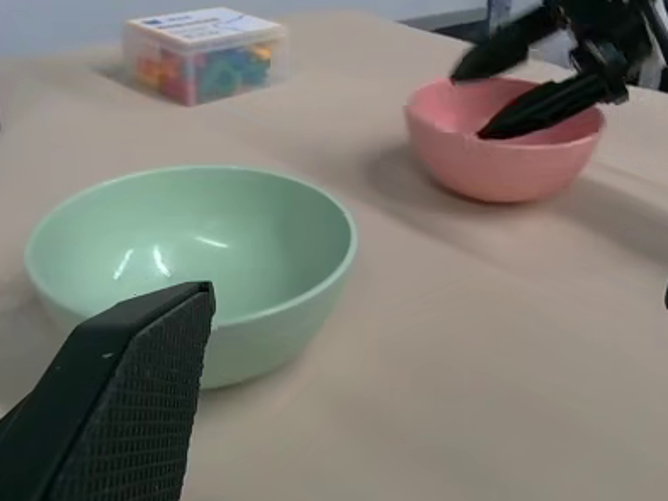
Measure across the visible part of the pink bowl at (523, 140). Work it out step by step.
Actual span ≈ 11.4 cm
Edge pixels: (410, 140), (599, 140)
Span in pixels = 599 - 410 = 189 px
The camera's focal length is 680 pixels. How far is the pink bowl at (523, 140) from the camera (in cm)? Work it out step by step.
Depth = focal length × actual span / span in pixels = 680 × 11.4 / 189 = 41.0 cm
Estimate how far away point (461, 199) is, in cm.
44.7
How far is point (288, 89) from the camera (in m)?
0.64
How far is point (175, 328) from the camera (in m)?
0.09
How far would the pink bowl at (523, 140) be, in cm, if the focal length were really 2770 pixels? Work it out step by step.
Depth = focal length × actual span / span in pixels = 2770 × 11.4 / 189 = 167.1 cm
